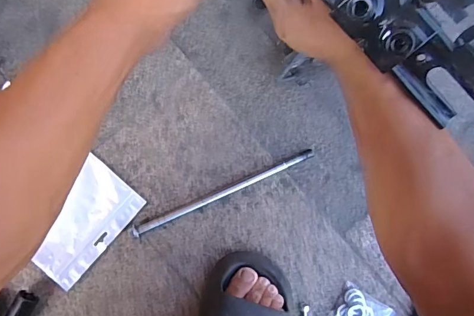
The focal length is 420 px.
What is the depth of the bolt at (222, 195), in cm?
56.8
